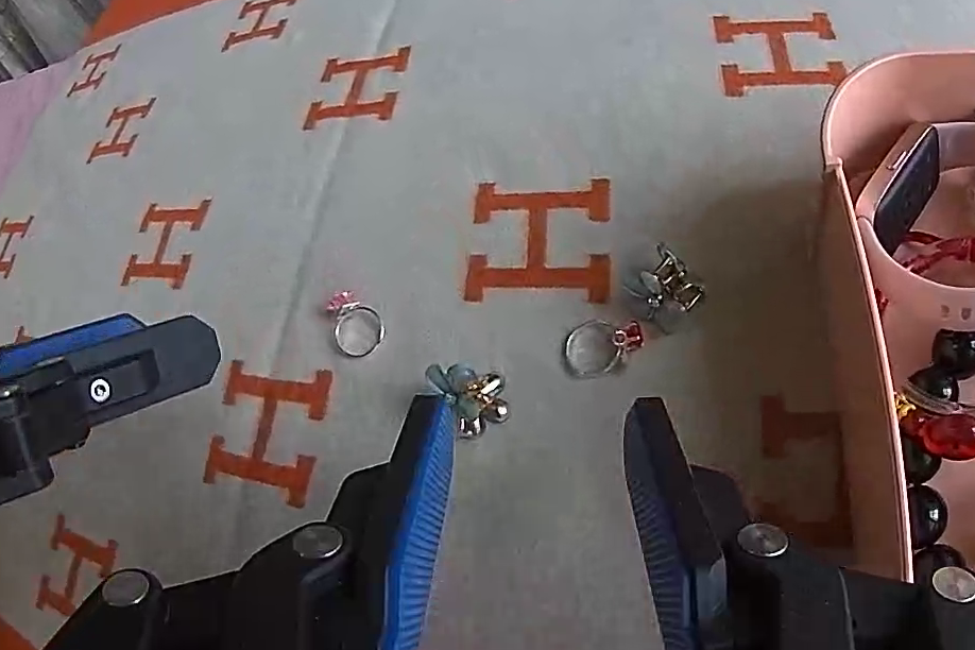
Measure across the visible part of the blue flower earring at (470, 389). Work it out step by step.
True span ≈ 2.0 cm
Opposite edges: (457, 364), (490, 425)
Span in pixels = √((490 - 457)² + (425 - 364)²) = 69 px
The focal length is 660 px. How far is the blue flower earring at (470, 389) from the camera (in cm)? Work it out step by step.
Distance from the camera = focal length · true span / span in pixels = 660 · 2.0 / 69 = 19.1 cm
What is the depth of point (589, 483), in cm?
16.3
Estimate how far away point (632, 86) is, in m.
0.229
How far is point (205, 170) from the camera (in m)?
0.274
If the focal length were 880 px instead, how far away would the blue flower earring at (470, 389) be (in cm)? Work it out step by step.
Distance from the camera = focal length · true span / span in pixels = 880 · 2.0 / 69 = 25.5 cm
